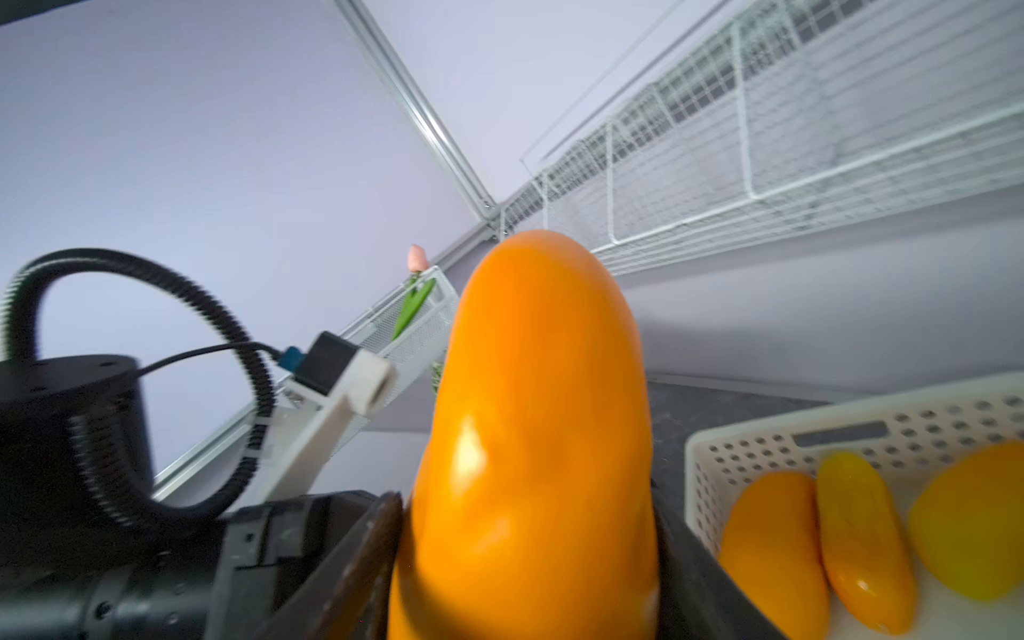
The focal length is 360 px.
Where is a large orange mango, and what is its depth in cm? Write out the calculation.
Location: (542, 422)
Edge pixels: (431, 435), (651, 435)
Span in pixels = 651 - 431 = 220 px
True span ≈ 4.7 cm
Distance from the camera = focal length · true span / span in pixels = 360 · 4.7 / 220 = 7.7 cm
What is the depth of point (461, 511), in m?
0.068
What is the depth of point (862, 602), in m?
0.246
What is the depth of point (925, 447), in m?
0.284
